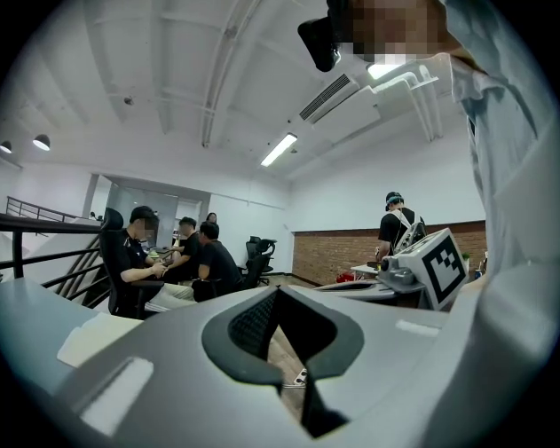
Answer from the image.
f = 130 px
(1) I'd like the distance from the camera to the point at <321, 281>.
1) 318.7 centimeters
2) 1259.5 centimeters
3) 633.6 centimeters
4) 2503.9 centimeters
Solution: 1
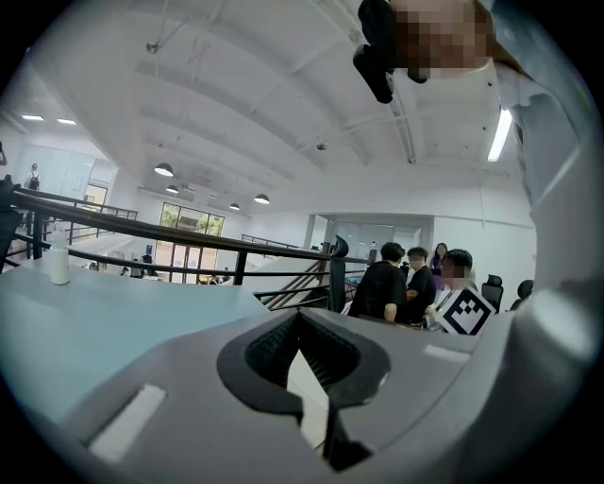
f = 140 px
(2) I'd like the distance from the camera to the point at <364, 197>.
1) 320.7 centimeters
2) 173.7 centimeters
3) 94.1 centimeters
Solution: 1
